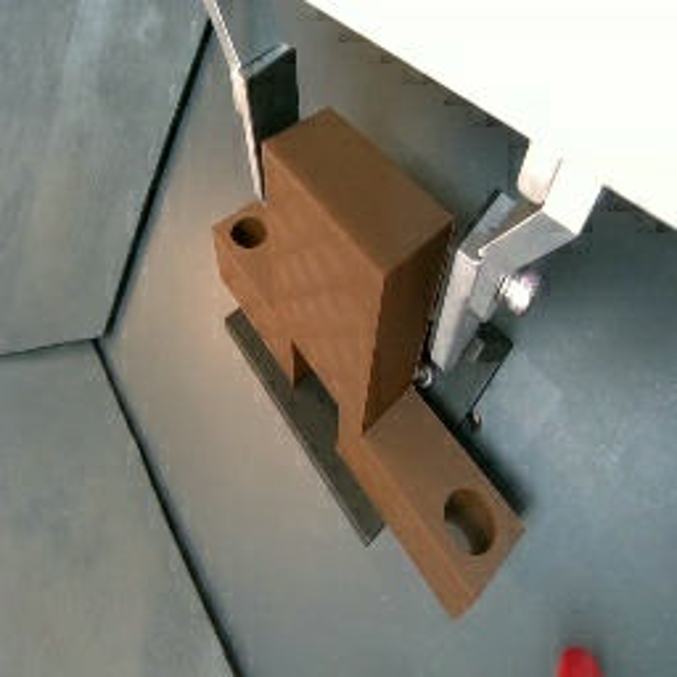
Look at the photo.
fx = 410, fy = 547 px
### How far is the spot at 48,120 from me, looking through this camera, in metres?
About 0.310 metres

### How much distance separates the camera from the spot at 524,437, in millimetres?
About 180 millimetres

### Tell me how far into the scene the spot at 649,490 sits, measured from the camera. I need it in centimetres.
About 15.5 centimetres

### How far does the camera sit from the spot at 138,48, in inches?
About 11.7 inches

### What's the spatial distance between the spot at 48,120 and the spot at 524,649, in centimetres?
About 39.7 centimetres

